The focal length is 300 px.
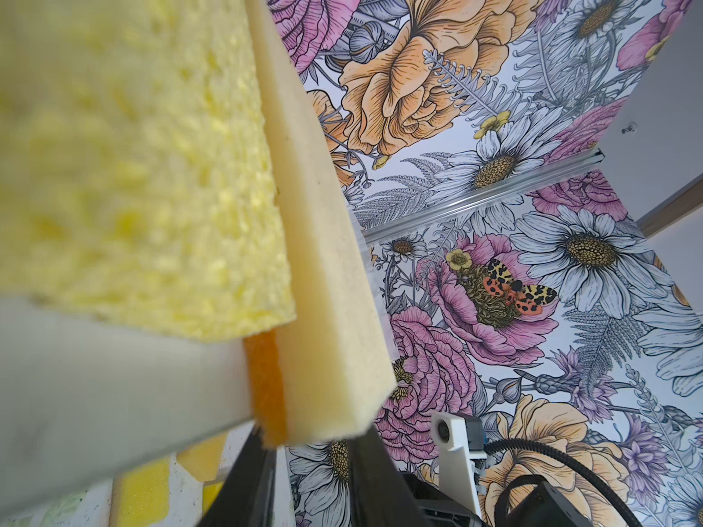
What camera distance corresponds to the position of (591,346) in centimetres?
74.0

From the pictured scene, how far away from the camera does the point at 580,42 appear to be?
0.521m

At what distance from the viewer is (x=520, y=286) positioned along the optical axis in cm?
80.1

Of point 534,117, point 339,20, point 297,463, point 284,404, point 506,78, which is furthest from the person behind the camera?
point 297,463

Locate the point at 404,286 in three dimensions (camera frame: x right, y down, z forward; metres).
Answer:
(0.140, 0.057, 0.864)

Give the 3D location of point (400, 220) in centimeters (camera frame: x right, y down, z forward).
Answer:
(13.5, -12.1, 88.9)

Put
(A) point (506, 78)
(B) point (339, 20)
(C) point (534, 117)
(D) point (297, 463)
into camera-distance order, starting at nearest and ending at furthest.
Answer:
1. (B) point (339, 20)
2. (A) point (506, 78)
3. (C) point (534, 117)
4. (D) point (297, 463)

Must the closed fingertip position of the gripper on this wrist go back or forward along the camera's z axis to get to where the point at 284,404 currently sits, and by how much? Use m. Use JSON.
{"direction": "back", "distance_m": 0.035}

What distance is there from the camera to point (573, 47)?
20.76 inches

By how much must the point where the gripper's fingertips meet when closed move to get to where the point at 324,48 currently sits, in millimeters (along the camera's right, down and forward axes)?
(-25, -321, 296)

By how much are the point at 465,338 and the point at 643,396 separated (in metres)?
0.331

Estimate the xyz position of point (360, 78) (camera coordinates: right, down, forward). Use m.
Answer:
(0.010, -0.265, 0.449)

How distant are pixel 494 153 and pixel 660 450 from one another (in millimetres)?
639

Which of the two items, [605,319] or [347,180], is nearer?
[347,180]

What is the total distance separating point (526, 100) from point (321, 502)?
95.9 centimetres

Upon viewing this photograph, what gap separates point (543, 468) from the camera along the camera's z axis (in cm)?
69.8

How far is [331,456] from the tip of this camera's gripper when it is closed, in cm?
80.4

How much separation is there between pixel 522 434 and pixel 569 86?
2.211 feet

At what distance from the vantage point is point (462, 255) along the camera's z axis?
852 mm

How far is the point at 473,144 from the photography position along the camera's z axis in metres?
0.675

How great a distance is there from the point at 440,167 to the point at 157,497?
759 millimetres

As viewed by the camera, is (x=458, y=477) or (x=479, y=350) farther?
(x=479, y=350)

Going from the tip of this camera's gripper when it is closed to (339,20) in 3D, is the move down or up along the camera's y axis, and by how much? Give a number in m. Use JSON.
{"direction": "up", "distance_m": 0.338}

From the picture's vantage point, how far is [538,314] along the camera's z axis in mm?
777

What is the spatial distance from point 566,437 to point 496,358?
181 mm

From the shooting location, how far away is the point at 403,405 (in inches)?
30.84

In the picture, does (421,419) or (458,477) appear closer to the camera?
(458,477)
